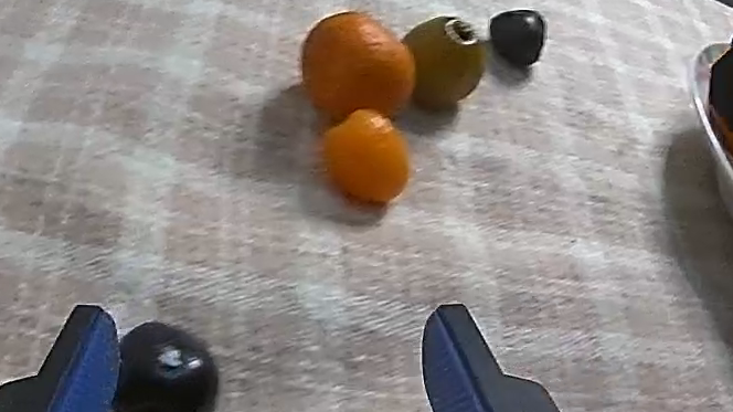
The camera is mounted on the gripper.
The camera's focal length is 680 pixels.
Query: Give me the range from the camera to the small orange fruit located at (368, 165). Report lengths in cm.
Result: Approximately 19.5 cm.
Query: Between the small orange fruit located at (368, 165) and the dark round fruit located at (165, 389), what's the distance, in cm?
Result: Approximately 9.1 cm.
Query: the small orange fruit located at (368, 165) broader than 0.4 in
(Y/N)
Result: Y.
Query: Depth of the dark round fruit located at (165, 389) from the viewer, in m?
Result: Approximately 0.133 m.
